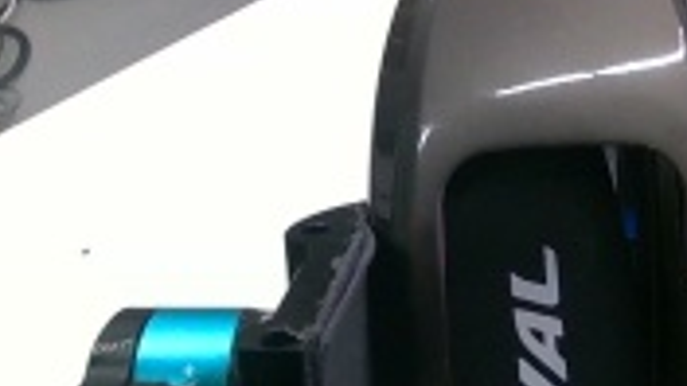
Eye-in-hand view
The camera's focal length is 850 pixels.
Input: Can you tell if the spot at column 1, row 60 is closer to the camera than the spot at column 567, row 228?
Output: no
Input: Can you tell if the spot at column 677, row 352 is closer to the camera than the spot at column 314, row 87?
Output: yes
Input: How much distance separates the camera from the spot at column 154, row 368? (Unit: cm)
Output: I'd say 8.3 centimeters.
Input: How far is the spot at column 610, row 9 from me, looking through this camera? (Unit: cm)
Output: That's 8.1 centimeters.
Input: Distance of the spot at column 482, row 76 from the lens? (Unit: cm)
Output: Around 8.0 centimeters.
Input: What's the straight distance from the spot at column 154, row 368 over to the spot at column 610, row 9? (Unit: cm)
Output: Estimated: 5.6 centimeters.
